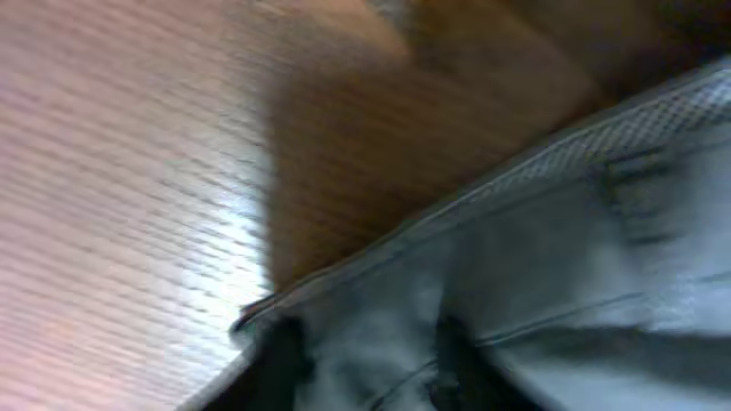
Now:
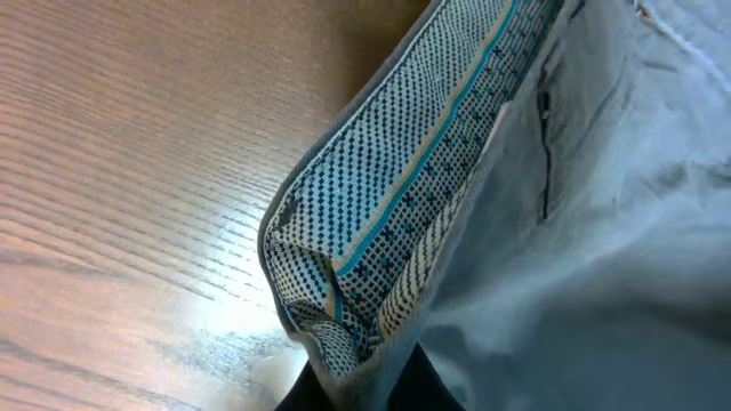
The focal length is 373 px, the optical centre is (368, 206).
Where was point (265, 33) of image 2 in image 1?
[177, 124]
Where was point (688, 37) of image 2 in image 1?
out of view
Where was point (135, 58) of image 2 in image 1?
out of view
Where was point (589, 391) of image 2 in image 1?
out of view
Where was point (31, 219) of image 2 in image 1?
out of view
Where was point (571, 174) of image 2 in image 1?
out of view
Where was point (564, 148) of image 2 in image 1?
out of view
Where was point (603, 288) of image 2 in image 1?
out of view
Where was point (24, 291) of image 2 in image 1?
out of view
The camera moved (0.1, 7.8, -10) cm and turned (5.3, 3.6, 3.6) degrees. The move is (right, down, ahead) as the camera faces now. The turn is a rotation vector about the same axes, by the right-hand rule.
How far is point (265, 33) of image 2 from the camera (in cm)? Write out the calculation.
In image 1: (177, 124)
Lens distortion: small
With the camera's turn undone = (177, 124) rotated by (-5.3, -3.6, -3.6) degrees = (146, 170)
Parallax in y = 170 − 33 = 137 px
Pixels from centre = 170 − 206 = -36 px
Depth = (focal length × move down − pixels from centre × move ahead) / parallax = (373 × 7.8 − (-36) × (-10)) / 137 = (2909.4 − 360) / 137 = 2549.4 / 137 = 18.6 cm
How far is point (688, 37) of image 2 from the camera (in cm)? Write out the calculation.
In image 1: out of view, so can't triangulate
Estimated depth ≈ 19.2 cm
